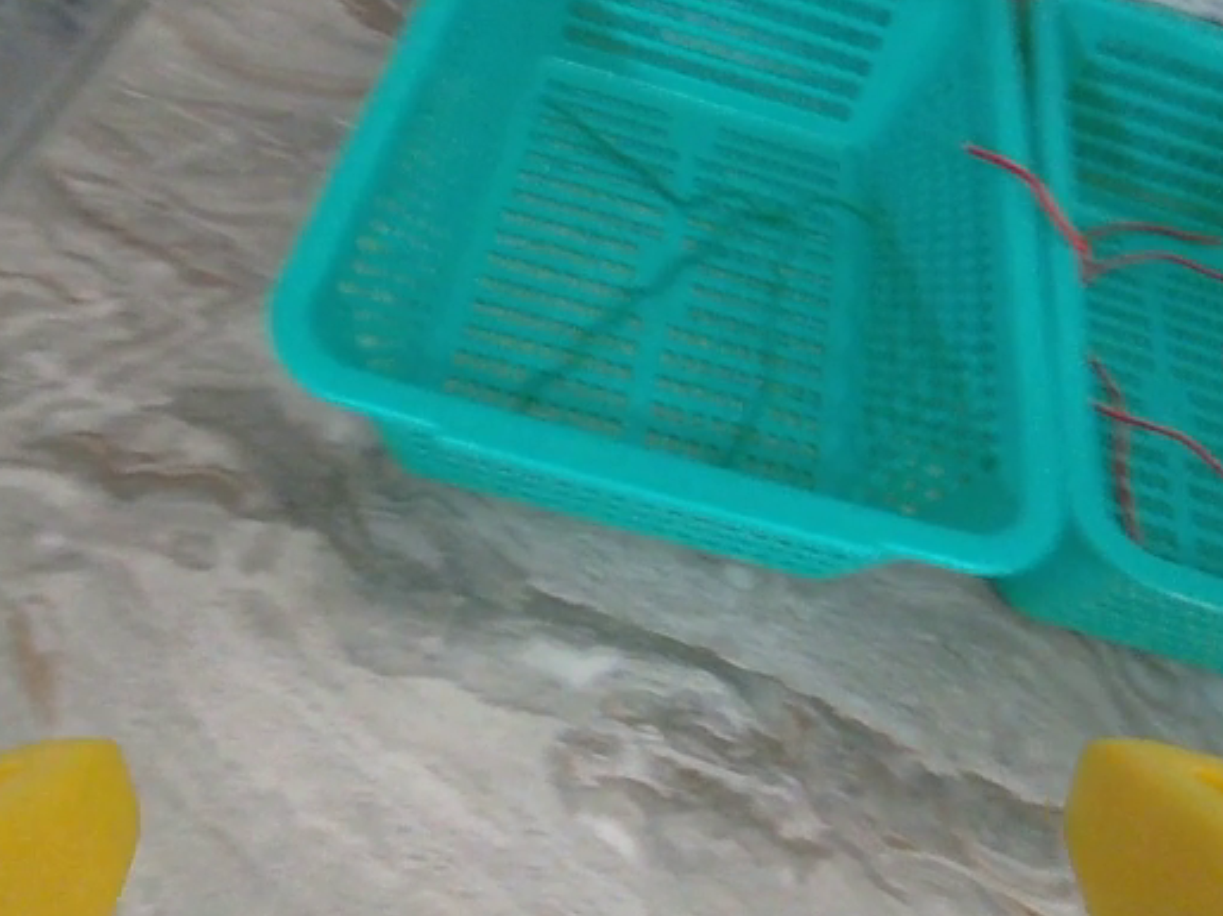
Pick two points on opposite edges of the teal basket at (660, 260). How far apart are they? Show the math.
Physical size ≈ 26.0 cm
Edges: (362, 123), (1041, 302)
Apparent size = √((1041 − 362)² + (302 − 123)²) = 702 px
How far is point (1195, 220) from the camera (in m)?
0.540
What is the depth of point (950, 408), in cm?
36.1
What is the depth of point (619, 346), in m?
0.434
